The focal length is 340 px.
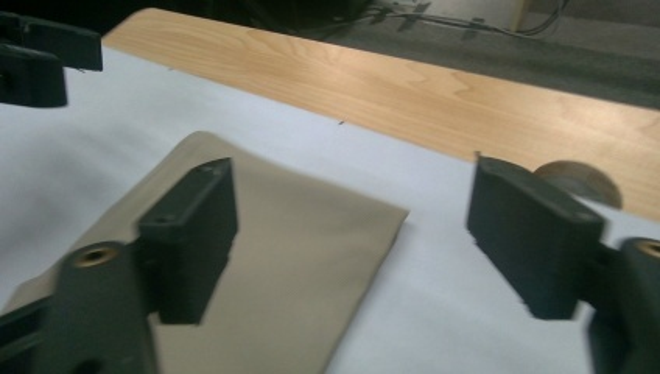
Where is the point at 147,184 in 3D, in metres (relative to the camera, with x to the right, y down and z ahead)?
(-0.135, -0.002, 0.250)

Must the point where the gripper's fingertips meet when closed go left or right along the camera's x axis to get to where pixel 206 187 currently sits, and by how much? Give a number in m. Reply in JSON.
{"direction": "left", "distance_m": 0.040}

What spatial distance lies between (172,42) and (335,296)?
1.234 ft

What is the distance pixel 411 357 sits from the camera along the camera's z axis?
0.518 ft

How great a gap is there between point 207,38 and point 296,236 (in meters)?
0.306

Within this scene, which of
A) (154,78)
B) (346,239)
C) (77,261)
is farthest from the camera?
(154,78)

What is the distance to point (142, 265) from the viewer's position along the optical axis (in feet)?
0.234

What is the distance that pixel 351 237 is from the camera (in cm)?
19.4

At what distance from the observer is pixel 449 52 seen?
1305mm

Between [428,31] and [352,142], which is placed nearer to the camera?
[352,142]

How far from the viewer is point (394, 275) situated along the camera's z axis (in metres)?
0.181

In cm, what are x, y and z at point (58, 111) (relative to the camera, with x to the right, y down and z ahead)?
(-26.9, -7.5, 33.2)

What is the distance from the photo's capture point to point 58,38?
20.3cm

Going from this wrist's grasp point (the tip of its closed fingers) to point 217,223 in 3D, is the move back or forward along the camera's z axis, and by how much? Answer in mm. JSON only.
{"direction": "back", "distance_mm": 24}

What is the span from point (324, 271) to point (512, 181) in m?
0.126

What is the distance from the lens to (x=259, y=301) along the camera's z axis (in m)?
0.183

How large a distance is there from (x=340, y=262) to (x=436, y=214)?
0.062 meters

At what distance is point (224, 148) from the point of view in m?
0.258

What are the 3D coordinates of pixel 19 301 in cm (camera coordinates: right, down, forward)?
(-19.9, 7.4, 21.6)

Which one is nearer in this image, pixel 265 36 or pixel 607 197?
pixel 607 197

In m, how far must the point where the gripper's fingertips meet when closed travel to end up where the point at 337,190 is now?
0.100

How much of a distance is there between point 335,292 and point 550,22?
1.487m

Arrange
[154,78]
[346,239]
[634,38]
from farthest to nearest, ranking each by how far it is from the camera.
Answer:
[634,38] > [154,78] > [346,239]

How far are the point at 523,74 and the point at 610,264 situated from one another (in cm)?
132.9

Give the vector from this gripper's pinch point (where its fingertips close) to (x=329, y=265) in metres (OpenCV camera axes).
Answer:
(-0.009, 0.037, 0.076)

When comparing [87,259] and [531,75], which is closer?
[87,259]

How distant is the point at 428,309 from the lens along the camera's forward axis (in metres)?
0.168
